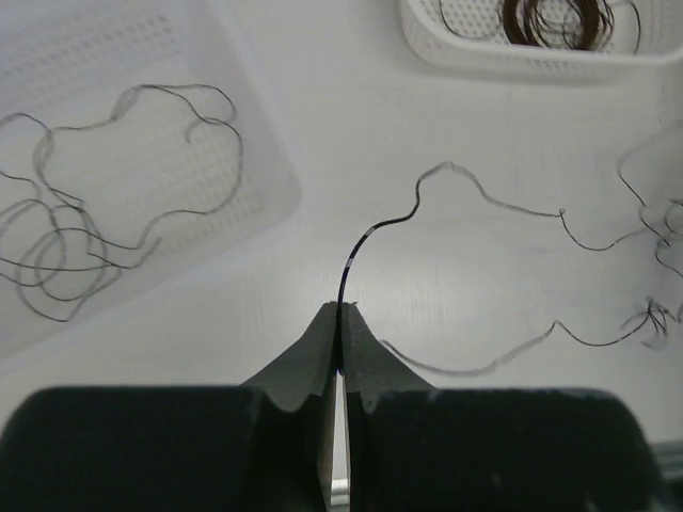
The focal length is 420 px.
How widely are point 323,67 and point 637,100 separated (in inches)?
16.24

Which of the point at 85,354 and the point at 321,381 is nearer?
the point at 321,381

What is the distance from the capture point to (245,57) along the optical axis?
36.4 centimetres

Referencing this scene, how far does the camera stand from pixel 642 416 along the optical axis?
517 mm

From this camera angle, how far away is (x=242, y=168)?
0.455 m

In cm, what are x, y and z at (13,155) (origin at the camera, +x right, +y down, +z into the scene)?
(-33.7, -11.0, 42.2)

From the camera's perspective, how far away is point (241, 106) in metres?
0.446

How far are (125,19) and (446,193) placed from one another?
1.215 feet

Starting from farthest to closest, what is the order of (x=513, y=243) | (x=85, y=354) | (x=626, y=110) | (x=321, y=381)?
(x=626, y=110), (x=513, y=243), (x=85, y=354), (x=321, y=381)

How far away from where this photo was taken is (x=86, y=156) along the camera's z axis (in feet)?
1.417

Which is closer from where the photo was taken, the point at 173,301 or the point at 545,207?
the point at 173,301

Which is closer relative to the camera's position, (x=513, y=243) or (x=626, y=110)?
(x=513, y=243)

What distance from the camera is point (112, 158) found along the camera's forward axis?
436 mm

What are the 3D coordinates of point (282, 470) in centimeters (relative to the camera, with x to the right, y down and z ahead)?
(-0.6, 2.2, 4.4)

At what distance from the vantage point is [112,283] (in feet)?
1.413

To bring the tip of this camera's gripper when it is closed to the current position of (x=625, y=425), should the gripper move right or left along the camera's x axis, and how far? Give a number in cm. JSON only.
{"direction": "right", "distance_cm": 2.3}

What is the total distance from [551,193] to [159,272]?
46.7 cm

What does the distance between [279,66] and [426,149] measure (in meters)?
0.194

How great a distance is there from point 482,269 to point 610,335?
18.8 cm

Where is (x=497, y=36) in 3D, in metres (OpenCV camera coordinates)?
(0.190, -0.279, 0.513)

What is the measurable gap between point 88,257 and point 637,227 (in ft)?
2.130

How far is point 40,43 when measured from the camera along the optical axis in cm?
36.4

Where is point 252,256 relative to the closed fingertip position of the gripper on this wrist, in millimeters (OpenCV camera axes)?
(-98, -24, 307)

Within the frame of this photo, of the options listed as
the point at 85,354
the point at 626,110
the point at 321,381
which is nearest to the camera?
the point at 321,381

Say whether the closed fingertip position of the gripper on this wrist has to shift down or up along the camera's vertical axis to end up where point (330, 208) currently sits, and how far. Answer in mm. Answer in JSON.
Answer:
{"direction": "up", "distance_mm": 78}

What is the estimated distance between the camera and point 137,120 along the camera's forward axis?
1.446ft

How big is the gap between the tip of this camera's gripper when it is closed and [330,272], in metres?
0.319
